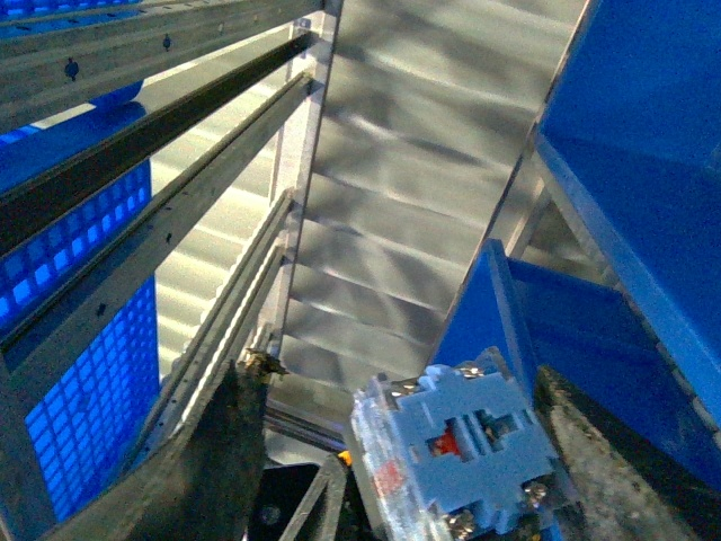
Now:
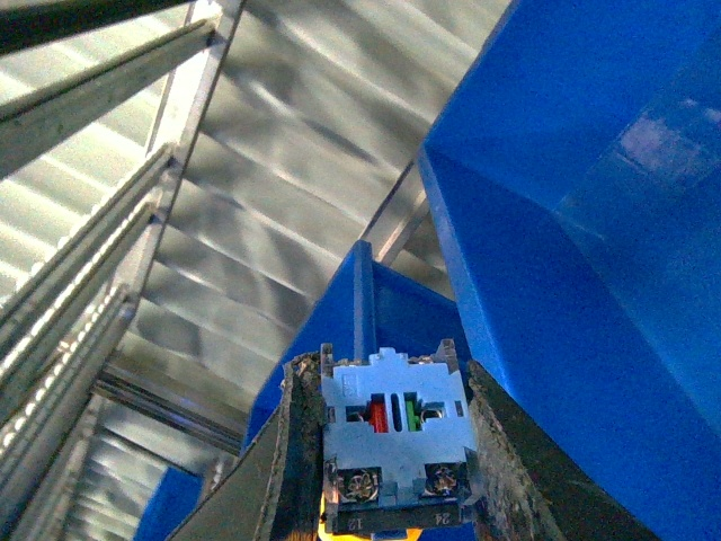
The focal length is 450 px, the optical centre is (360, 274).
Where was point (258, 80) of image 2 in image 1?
[357, 113]
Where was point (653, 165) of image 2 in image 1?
out of view
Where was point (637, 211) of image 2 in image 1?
out of view
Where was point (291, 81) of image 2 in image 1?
[387, 107]
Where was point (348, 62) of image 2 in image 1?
[439, 74]
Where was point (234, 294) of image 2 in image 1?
[365, 318]
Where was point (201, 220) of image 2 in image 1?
[324, 253]
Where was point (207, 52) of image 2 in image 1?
[309, 100]
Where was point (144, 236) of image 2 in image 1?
[279, 276]
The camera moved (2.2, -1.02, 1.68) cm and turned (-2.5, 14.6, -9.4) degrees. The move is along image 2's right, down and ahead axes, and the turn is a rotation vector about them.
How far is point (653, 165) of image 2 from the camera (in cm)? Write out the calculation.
Match in image 1: out of view, so can't triangulate
Estimated depth ≈ 40.2 cm
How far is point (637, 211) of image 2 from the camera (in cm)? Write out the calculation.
Match in image 1: out of view, so can't triangulate
Estimated depth ≈ 40.1 cm
